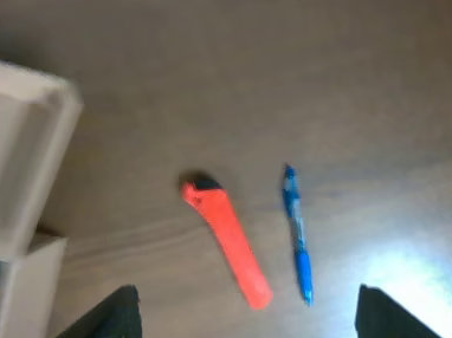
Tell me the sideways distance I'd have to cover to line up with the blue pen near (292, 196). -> For the blue pen near (292, 196): 4.1 centimeters right.
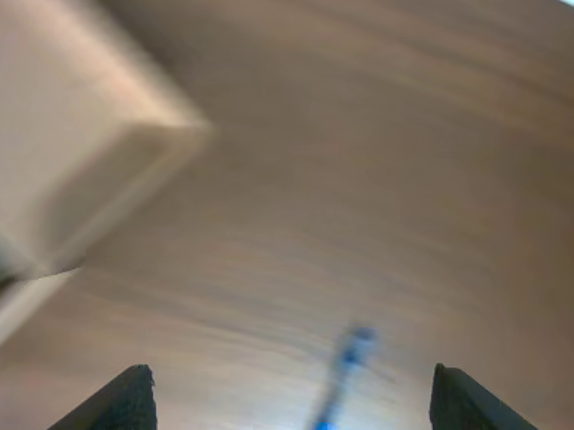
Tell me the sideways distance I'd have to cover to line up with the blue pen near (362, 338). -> For the blue pen near (362, 338): 5.8 centimeters right.
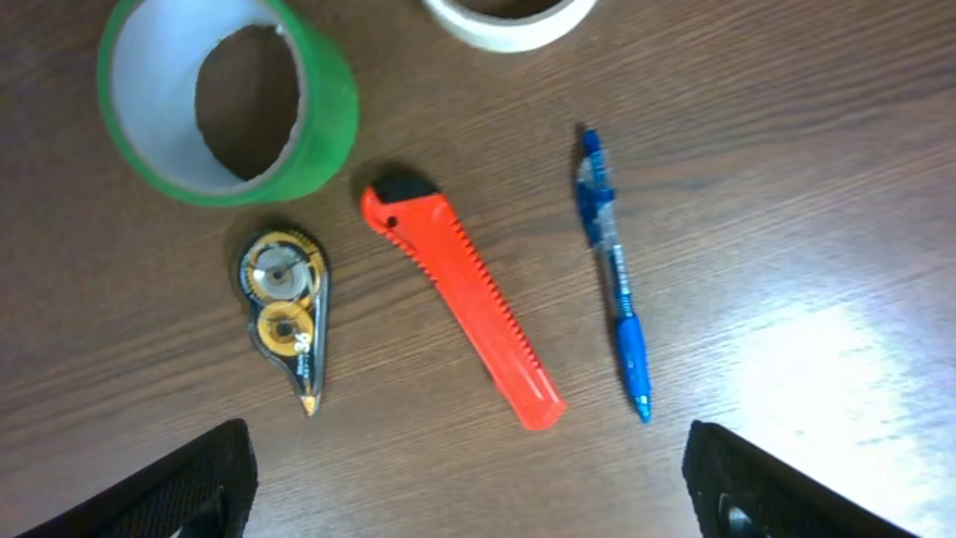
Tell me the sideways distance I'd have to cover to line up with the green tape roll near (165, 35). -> For the green tape roll near (165, 35): 13.0 centimeters left.
